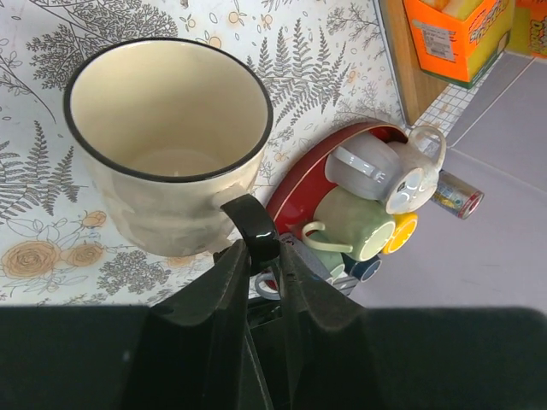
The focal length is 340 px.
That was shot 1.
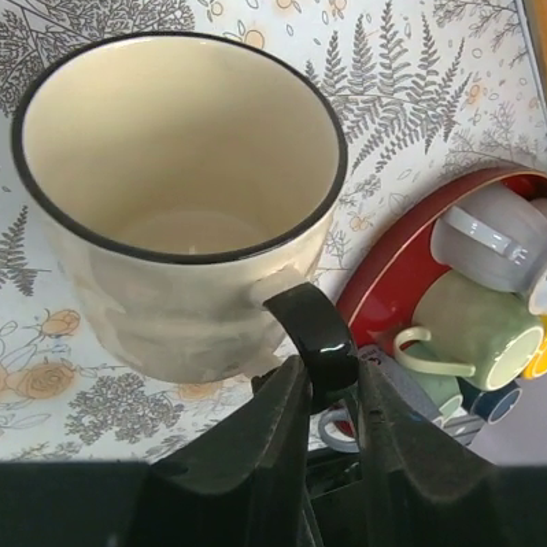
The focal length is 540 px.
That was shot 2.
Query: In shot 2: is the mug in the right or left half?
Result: Left
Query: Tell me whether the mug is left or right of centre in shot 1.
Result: Left
